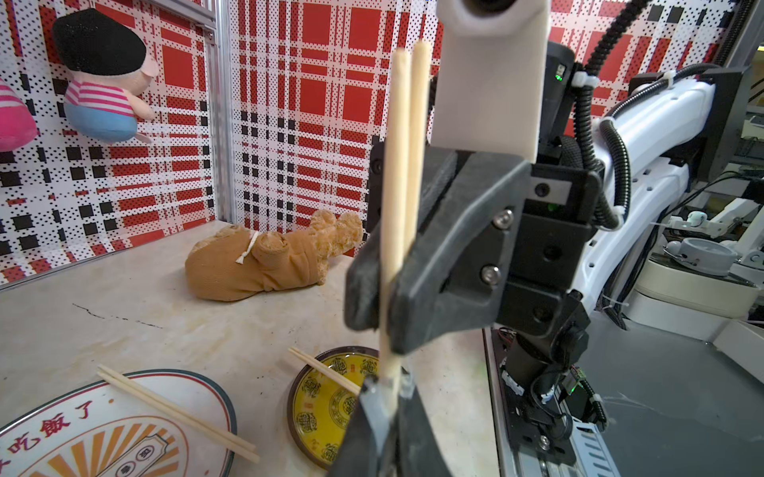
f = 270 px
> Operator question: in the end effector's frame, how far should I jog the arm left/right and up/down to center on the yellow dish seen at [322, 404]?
The alignment correction needed for the yellow dish seen at [322, 404] in the gripper's frame is 7.4 centimetres to the left and 21.7 centimetres down.
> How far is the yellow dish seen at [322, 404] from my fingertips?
Straight-line range from the fingertips to the yellow dish: 26.5 centimetres.
